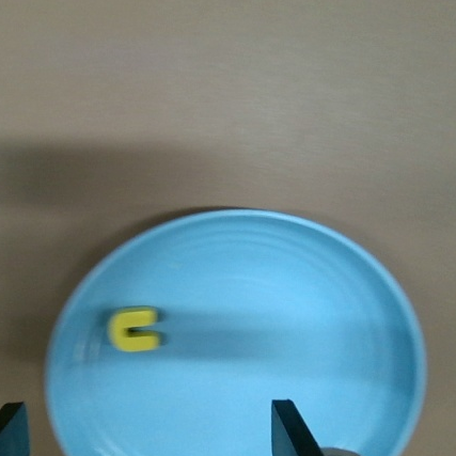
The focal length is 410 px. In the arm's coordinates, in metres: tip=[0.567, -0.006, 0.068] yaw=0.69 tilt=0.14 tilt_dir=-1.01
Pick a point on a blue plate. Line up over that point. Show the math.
Blue plate: pixel (278, 310)
Where the gripper would land: (158, 337)
Gap right in the image ≈ 0.065 m
Gap up in the image ≈ 0.014 m
Image right, in the arm's axes = (cos(yaw), sin(yaw)) = (cos(0.69), sin(0.69)) = (0.771, 0.637)
Image up, in the arm's axes = (-sin(yaw), cos(yaw)) = (-0.637, 0.771)
Move = gap right × image right + gap up × image up = 0.065 × (0.771, 0.637) + 0.014 × (-0.637, 0.771) = (0.041, 0.052) m
Target = tip + move = (0.567, -0.006) + (0.041, 0.052) = (0.608, 0.046) m
Distance to move = √(0.041² + 0.052²) = 0.066 m
Lined up to begin with (within 0.02 m)? 0.066 ≥ 0.02, so no
